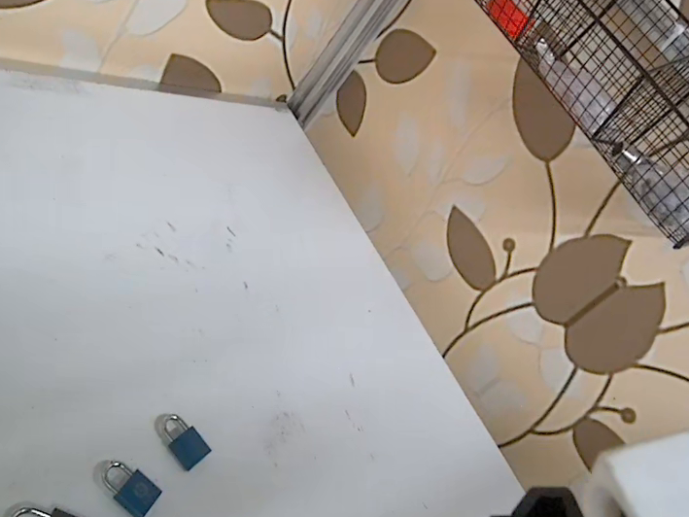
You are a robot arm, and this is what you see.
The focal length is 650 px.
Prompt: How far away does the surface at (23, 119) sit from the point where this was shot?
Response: 61.8 cm.

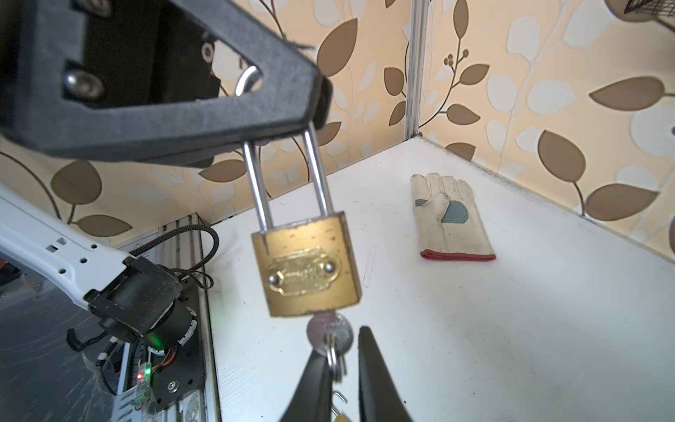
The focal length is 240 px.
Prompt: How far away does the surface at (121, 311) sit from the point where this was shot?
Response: 28.2 cm.

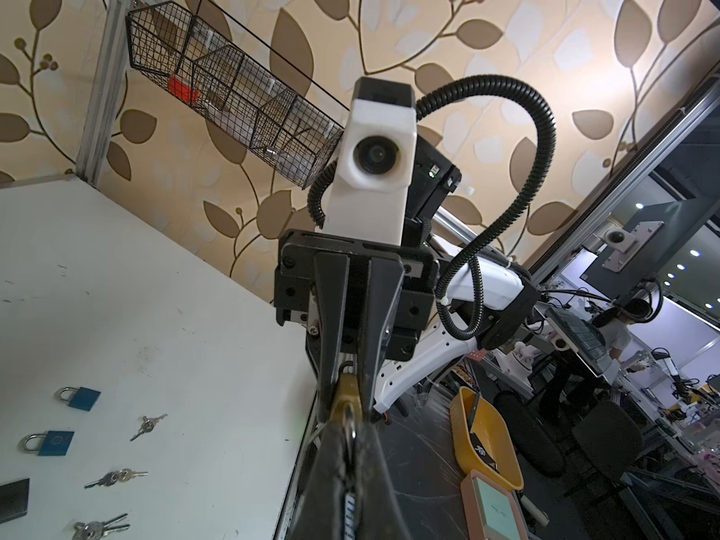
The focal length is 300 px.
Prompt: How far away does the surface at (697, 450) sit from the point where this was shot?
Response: 215.0 cm.

